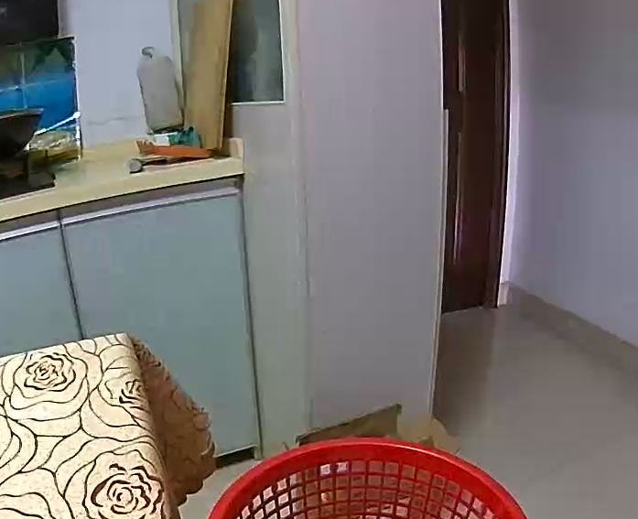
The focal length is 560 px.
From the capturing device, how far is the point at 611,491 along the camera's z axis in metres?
1.253

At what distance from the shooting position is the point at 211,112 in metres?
1.169

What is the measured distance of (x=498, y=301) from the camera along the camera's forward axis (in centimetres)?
248.5

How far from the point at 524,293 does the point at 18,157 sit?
80.35 inches

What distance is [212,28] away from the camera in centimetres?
115.9

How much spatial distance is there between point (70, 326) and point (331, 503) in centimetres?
86.9

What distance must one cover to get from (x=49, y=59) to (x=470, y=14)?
1546 mm

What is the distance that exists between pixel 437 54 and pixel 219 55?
1.446ft

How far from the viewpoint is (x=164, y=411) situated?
0.641 meters

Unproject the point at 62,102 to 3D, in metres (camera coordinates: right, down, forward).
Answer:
(-0.712, -0.489, 1.470)

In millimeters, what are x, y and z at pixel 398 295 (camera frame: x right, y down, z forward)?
(159, 69, 1124)

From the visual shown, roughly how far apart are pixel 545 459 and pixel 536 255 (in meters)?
1.130

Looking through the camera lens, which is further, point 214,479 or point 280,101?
point 214,479

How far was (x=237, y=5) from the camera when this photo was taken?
1114 mm

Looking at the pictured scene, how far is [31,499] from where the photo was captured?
0.328 meters

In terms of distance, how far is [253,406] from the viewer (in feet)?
4.474

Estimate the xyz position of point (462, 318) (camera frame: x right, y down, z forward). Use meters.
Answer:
(0.610, 0.232, 2.342)

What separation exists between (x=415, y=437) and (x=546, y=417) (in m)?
0.686

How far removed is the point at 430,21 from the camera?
0.994 m

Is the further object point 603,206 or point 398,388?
point 603,206

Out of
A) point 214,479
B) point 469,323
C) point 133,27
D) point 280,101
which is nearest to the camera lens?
point 280,101

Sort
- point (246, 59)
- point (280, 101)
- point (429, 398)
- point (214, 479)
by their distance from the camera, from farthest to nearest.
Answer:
point (214, 479) → point (429, 398) → point (246, 59) → point (280, 101)

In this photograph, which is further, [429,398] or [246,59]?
[429,398]
